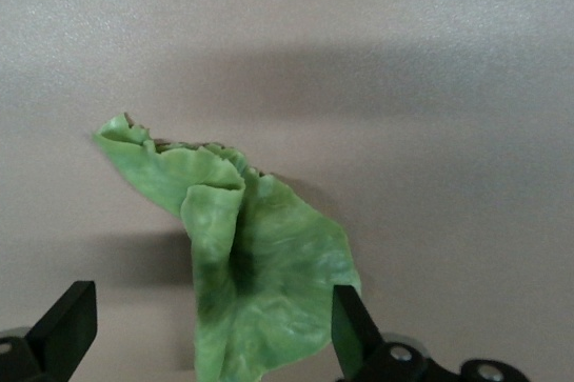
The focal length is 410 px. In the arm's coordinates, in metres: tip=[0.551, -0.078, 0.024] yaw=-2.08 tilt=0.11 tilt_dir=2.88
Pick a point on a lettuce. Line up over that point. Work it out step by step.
Lettuce: pixel (242, 268)
Going straight down, the gripper lands at: (215, 287)
Error right in the image ≈ 0.013 m
Error up in the image ≈ 0.001 m
Image right, in the arm's axes = (cos(yaw), sin(yaw)) = (cos(-2.08), sin(-2.08)) = (-0.487, -0.873)
Image up, in the arm's axes = (-sin(yaw), cos(yaw)) = (0.873, -0.487)
Move = error right × image right + error up × image up = 0.013 × (-0.487, -0.873) + 0.001 × (0.873, -0.487) = (-0.005, -0.012) m
Target = tip + move = (0.551, -0.078) + (-0.005, -0.012) = (0.546, -0.090) m
Distance to move = √((-0.005)² + (-0.012)²) = 0.013 m
Lined up to begin with (within 0.02 m)? 0.013 < 0.02, so yes
